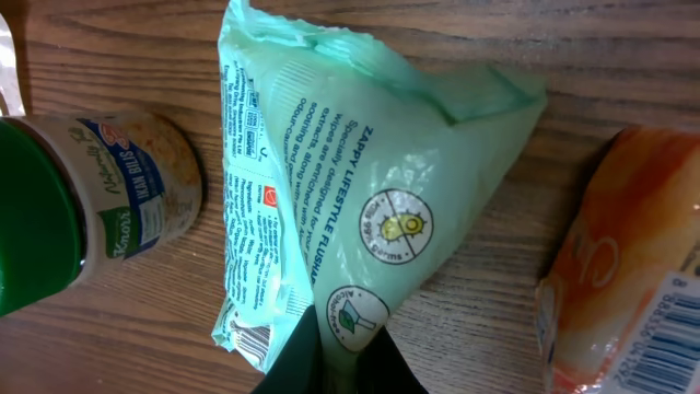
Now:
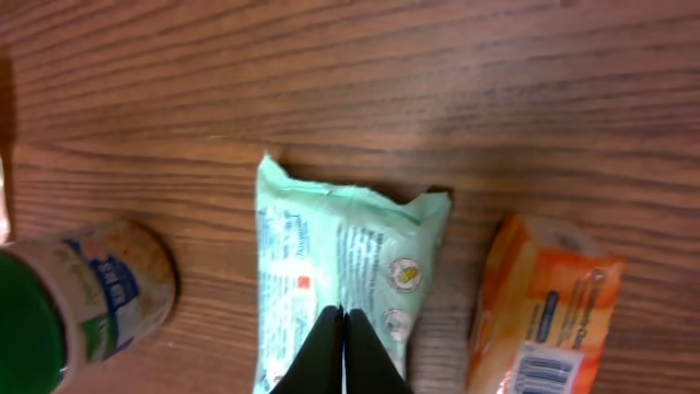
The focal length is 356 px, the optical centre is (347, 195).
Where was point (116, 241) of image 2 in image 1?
[139, 130]
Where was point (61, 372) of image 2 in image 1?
[80, 265]
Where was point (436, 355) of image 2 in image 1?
[496, 292]
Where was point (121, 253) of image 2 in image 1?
[145, 143]
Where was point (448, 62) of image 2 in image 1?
out of view
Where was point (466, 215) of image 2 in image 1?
[567, 127]
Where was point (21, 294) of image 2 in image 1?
[31, 169]
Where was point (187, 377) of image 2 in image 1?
[211, 289]
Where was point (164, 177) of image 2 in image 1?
[194, 64]
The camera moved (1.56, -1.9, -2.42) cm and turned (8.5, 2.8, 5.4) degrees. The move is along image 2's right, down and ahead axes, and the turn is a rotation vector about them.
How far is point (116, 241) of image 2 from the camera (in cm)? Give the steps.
Same point in image 1: (139, 130)
Lens distortion: small
Without the rotation = (139, 130) rotated by (-8.5, -2.8, -5.4) degrees = (115, 203)
Parallax in y = 203 − 241 = -38 px
Pixels from centre = 203 − 195 = 8 px
Depth = (focal length × move down − pixels from centre × move ahead) / parallax = (356 × (-1.9) − 8 × (-2.42)) / (-38) = (-676.4 − (-19.36)) / (-38) = -657.04 / (-38) = 17.3 cm
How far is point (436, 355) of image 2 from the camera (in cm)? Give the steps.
Same point in image 1: (496, 292)
Lens distortion: small
Without the rotation = (496, 292) rotated by (-8.5, -2.8, -5.4) degrees = (494, 334)
Parallax in x = 494 − 436 = 58 px
Pixels from centre = 494 − 347 = 147 px
Depth = (focal length × move right − pixels from centre × move ahead) / parallax = (356 × 1.56 − 147 × (-2.42)) / 58 = (555.36 − (-355.74)) / 58 = 911.1 / 58 = 15.7 cm
